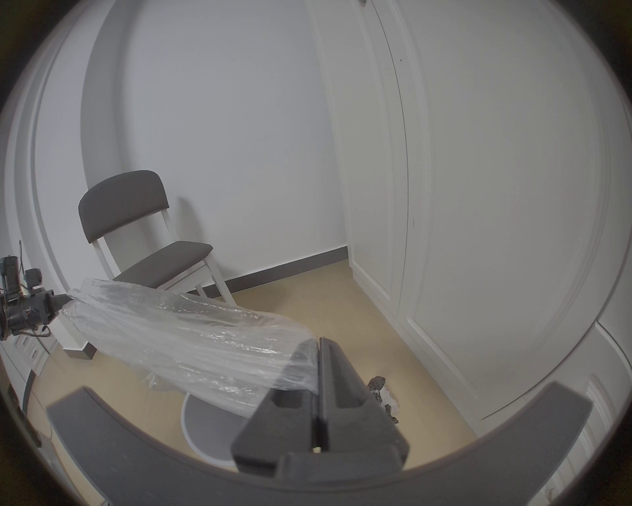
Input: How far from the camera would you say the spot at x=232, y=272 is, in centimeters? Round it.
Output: 93 centimeters
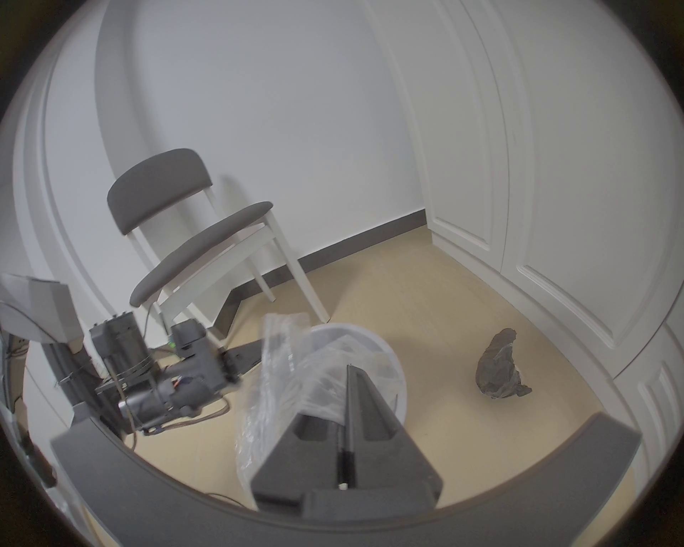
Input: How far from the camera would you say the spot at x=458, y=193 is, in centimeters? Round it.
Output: 47 centimeters
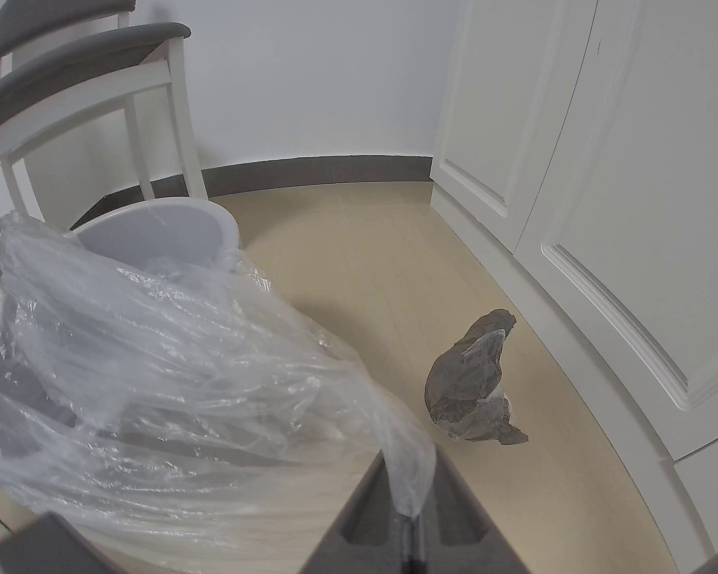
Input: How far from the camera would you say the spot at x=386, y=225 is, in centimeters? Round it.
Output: 66 centimeters
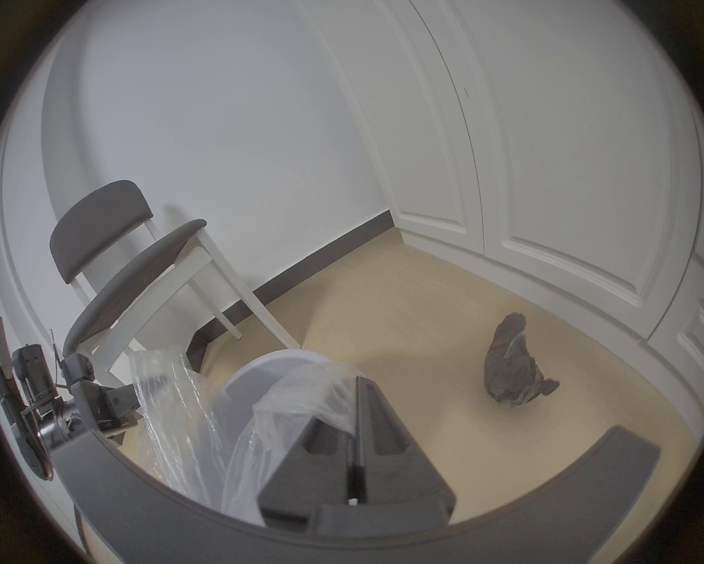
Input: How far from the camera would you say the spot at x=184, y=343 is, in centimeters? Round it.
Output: 66 centimeters
